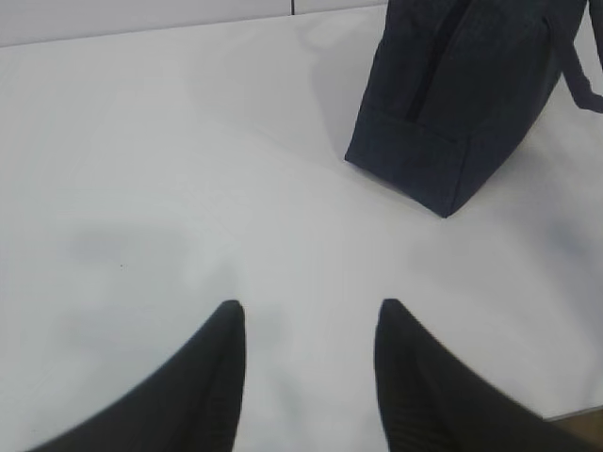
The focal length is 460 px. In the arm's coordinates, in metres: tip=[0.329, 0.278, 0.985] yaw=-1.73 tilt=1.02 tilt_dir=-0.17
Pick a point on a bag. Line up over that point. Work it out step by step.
Bag: at (463, 93)
Spot straight below the gripper: below the image
Gap right in the image ≈ 0.124 m
Gap up in the image ≈ 0.250 m
Image right, in the arm's axes = (cos(yaw), sin(yaw)) = (cos(-1.73), sin(-1.73)) = (-0.159, -0.987)
Image up, in the arm's axes = (-sin(yaw), cos(yaw)) = (0.987, -0.159)
Move = gap right × image right + gap up × image up = 0.124 × (-0.159, -0.987) + 0.250 × (0.987, -0.159) = (0.227, -0.162) m
Goal = tip + move = (0.329, 0.278) + (0.227, -0.162) = (0.556, 0.116) m
Distance to move = √(0.227² + (-0.162)²) = 0.279 m
Already lined up (within 0.02 m)? 0.279 ≥ 0.02, so no
